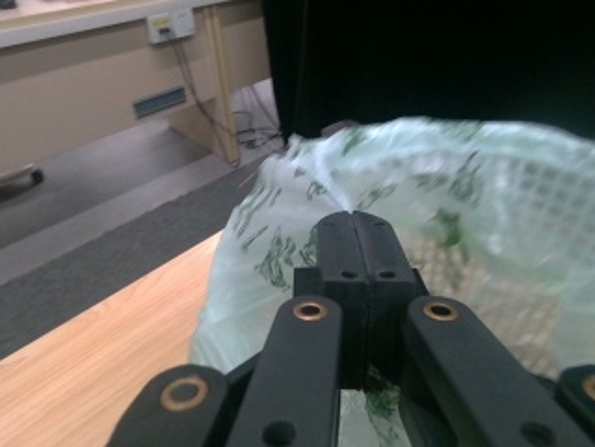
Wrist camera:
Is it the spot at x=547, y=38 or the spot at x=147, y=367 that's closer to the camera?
the spot at x=147, y=367

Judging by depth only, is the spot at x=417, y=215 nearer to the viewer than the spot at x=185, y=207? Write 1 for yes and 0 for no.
1

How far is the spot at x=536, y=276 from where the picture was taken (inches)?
10.7 inches

